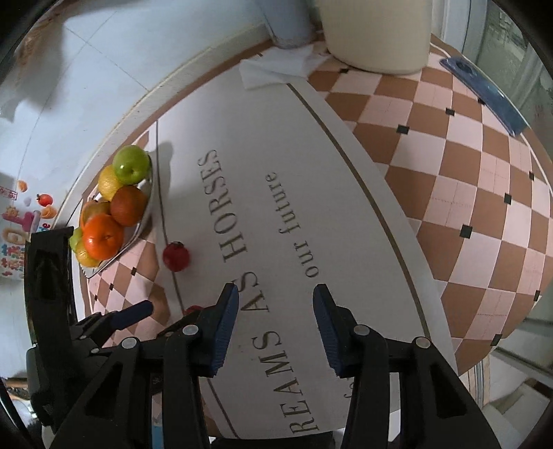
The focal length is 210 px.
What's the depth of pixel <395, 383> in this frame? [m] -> 0.11
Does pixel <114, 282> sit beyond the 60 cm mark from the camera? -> No.
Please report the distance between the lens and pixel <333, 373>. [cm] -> 16
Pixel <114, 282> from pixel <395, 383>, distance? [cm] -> 39
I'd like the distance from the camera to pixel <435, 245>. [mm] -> 147
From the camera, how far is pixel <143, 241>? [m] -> 0.26
